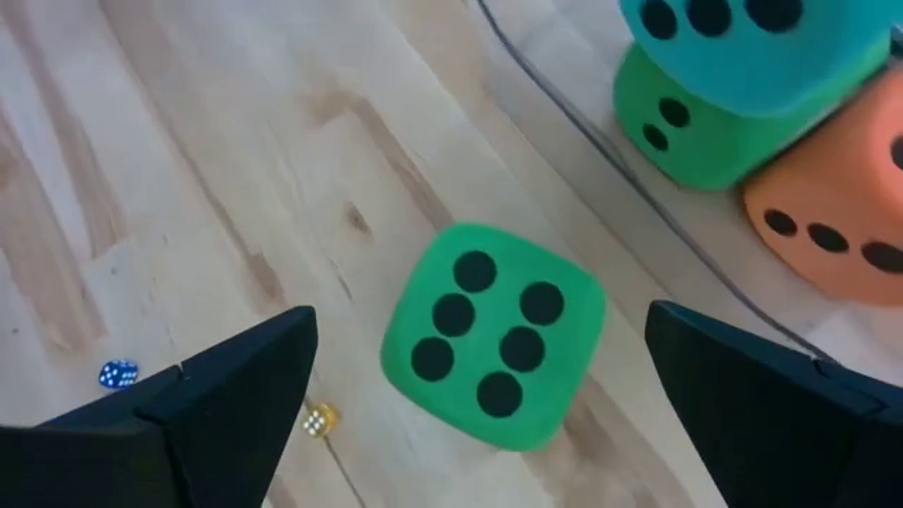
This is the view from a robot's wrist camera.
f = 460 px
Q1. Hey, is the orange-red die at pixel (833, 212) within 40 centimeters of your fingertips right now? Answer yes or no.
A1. yes

